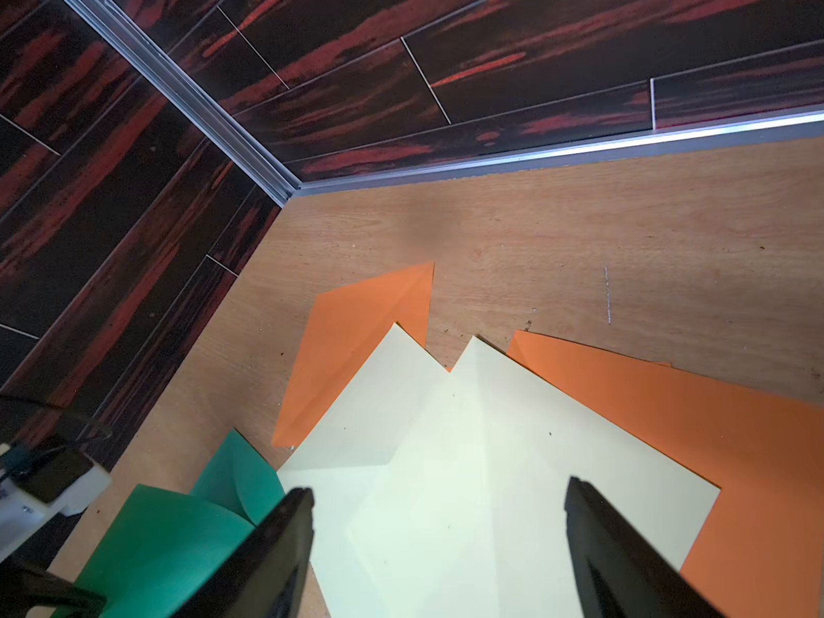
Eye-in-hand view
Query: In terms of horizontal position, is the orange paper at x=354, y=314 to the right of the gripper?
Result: no
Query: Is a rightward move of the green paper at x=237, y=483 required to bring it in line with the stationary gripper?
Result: yes
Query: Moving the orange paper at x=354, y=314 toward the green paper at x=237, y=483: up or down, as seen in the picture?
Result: down
